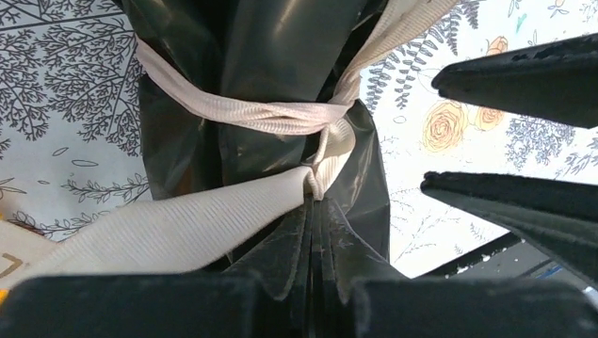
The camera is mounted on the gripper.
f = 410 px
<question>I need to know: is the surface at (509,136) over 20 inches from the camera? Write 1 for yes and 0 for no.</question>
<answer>0</answer>
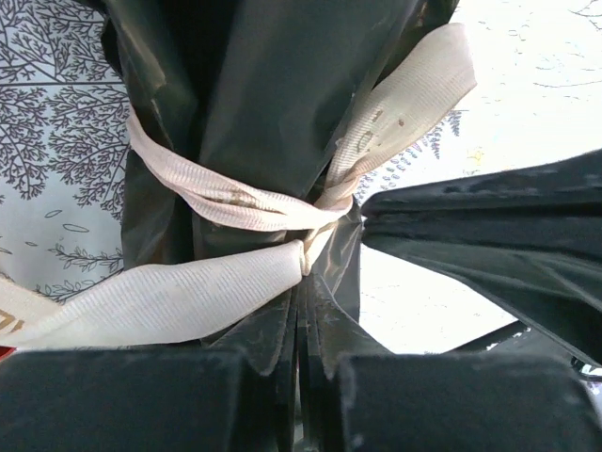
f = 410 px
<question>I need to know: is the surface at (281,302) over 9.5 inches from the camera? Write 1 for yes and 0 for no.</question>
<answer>0</answer>
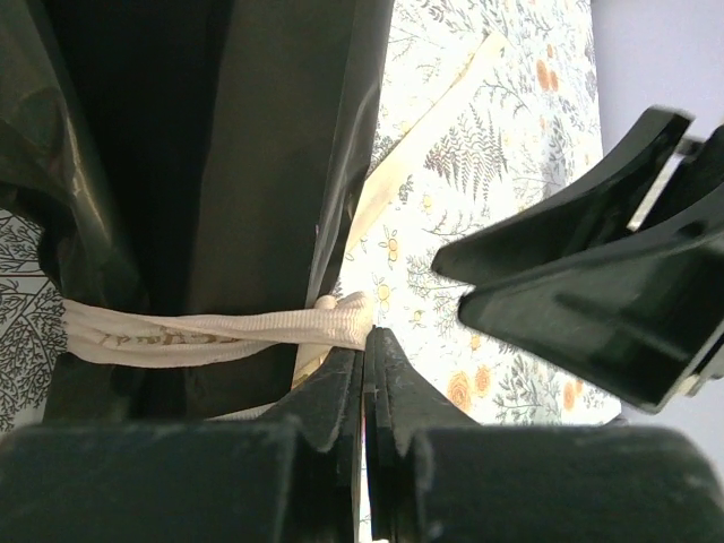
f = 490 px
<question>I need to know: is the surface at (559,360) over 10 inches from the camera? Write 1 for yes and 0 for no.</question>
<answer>0</answer>
